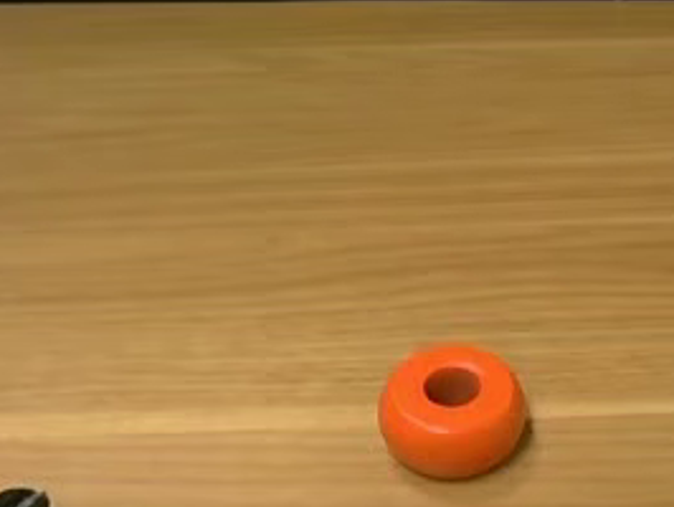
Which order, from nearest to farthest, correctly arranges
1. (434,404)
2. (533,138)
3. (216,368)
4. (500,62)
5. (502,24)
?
(434,404)
(216,368)
(533,138)
(500,62)
(502,24)

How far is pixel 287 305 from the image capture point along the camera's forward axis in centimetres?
36.7

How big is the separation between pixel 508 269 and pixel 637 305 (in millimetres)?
51

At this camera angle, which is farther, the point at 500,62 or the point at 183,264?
the point at 500,62

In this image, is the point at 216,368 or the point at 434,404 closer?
the point at 434,404

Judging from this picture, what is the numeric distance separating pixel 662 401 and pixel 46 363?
7.98 inches

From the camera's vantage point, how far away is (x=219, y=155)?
45.9cm

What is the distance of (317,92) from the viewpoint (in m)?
0.508

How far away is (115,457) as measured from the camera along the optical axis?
314 millimetres

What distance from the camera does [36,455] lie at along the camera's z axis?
0.318m

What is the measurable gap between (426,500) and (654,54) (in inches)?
13.03

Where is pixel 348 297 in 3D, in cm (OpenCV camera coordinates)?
(0.5, 1.6, 36.7)

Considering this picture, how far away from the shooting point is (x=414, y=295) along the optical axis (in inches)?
14.36

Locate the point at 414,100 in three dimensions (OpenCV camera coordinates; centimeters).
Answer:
(3.9, -7.6, 49.3)

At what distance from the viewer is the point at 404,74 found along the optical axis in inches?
20.44

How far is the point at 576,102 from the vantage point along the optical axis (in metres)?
0.480

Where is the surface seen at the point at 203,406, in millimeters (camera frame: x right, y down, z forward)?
(-40, 48, 328)

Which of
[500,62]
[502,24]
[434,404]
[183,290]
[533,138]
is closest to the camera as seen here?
[434,404]

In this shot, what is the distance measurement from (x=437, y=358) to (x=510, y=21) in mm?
321

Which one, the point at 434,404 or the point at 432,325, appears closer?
the point at 434,404

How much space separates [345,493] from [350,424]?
0.088 feet

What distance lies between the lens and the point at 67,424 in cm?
32.8

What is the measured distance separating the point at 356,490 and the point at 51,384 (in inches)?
4.41
